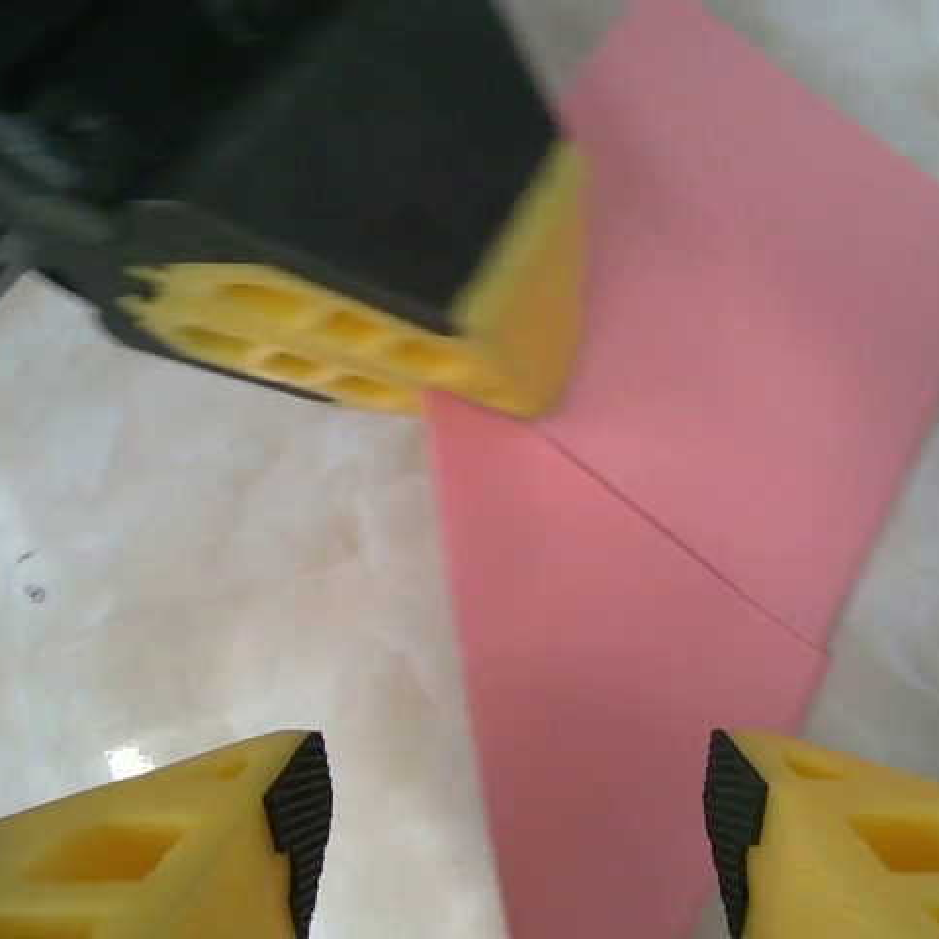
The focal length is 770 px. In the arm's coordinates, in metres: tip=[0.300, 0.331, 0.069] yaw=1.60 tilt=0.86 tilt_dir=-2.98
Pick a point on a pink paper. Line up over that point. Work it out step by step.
Pink paper: pixel (660, 542)
Going straight down, the gripper lands at: (560, 778)
Gap right in the picture ~ 0.021 m
Gap up in the picture ~ 0.043 m
Picture right, in the arm's axes = (cos(yaw), sin(yaw)) = (cos(1.60), sin(1.60)) = (-0.029, 1.000)
Picture up, in the arm's axes = (-sin(yaw), cos(yaw)) = (-1.000, -0.029)
Move = gap right * picture right + gap up * picture up = 0.021 * (-0.029, 1.000) + 0.043 * (-1.000, -0.029) = (-0.044, 0.020) m
Goal = tip + move = (0.300, 0.331) + (-0.044, 0.020) = (0.256, 0.351) m
Distance to move = sqrt((-0.044)**2 + 0.020**2) = 0.048 m
Lined up before moving (within 0.02 m)? 0.048 >= 0.02, so no
